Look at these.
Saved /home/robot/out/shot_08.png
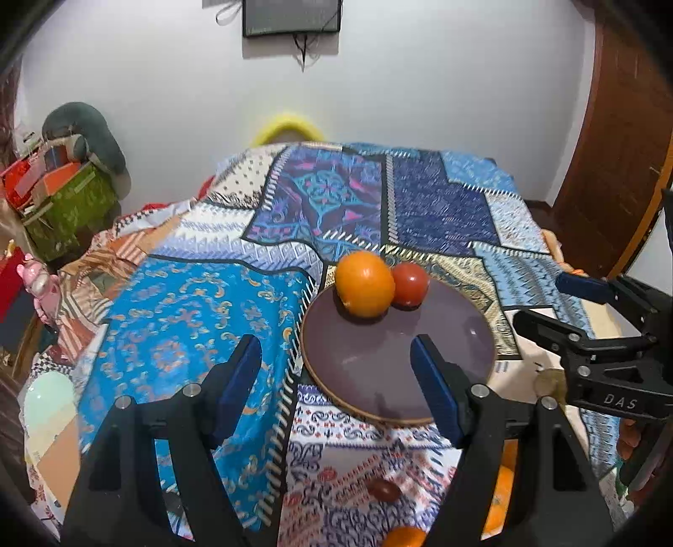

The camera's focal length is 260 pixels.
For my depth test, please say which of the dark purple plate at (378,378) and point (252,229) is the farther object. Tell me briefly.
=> I'd go with point (252,229).
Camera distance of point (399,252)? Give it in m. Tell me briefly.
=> Approximately 0.358 metres.
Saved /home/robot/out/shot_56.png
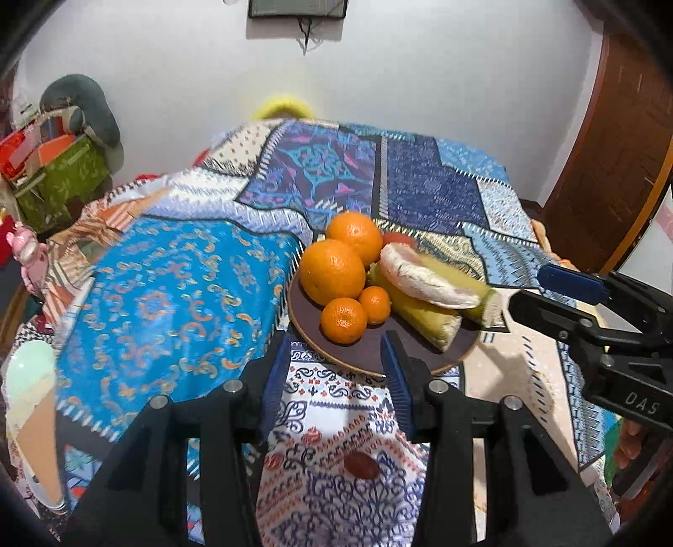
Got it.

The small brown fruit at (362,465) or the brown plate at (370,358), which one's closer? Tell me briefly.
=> Pretty sure it's the small brown fruit.
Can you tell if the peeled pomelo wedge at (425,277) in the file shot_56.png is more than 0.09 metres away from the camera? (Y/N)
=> Y
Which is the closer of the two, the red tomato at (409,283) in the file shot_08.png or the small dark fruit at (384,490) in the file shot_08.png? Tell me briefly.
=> The small dark fruit, I think.
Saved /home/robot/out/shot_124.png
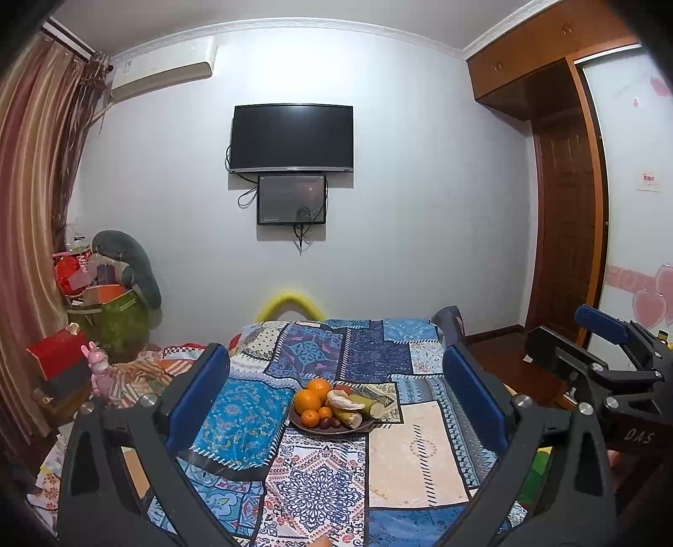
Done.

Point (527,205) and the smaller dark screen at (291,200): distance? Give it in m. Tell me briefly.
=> I'd say 2.027 metres.
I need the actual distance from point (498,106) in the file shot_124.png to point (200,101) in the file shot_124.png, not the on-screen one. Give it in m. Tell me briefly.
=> That's roughly 2.306 metres.
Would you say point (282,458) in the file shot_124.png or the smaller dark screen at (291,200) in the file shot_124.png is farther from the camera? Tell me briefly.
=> The more distant is the smaller dark screen at (291,200) in the file shot_124.png.
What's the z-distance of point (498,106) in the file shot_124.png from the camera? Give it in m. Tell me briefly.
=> I'd say 1.544 metres.
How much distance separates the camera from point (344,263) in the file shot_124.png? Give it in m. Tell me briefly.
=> It's 1.610 metres away.
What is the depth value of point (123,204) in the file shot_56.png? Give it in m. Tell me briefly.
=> Its depth is about 0.506 metres.
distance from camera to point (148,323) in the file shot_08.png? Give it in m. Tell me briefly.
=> 0.196 metres or so.
